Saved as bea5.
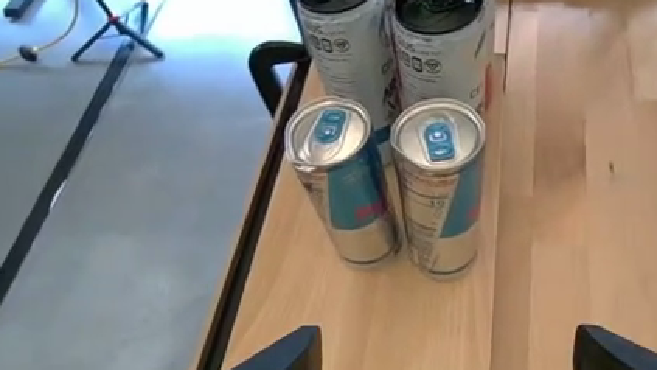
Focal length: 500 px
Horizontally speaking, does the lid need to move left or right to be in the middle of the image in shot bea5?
left

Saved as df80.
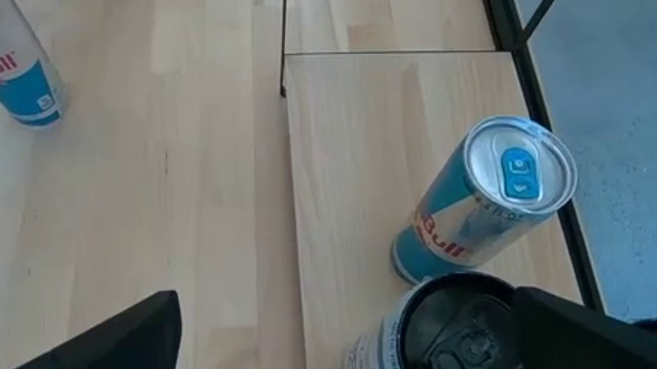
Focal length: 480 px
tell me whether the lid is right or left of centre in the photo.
right

